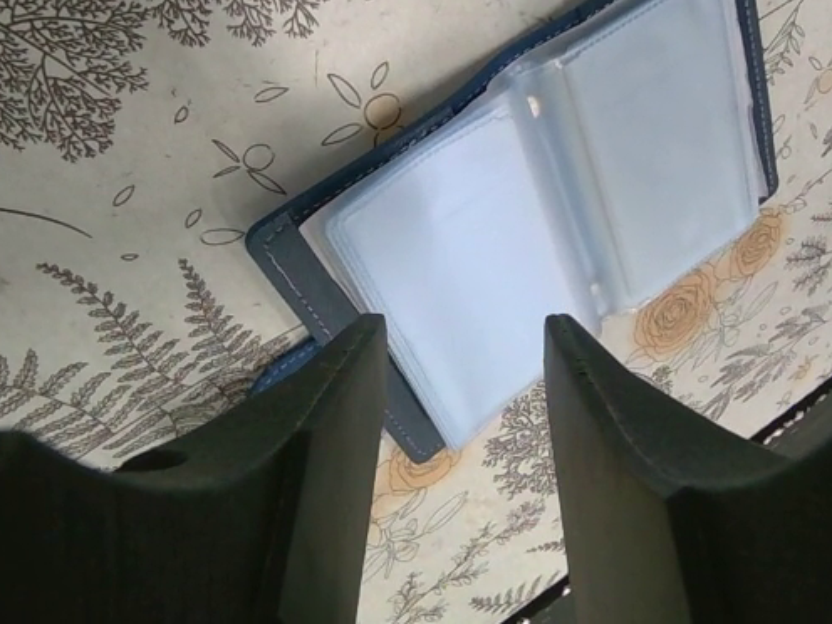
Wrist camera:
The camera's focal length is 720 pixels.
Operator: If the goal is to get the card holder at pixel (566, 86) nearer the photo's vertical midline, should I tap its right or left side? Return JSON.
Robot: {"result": "right"}
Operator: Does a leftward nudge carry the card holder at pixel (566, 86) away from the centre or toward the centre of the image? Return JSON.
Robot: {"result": "toward the centre"}
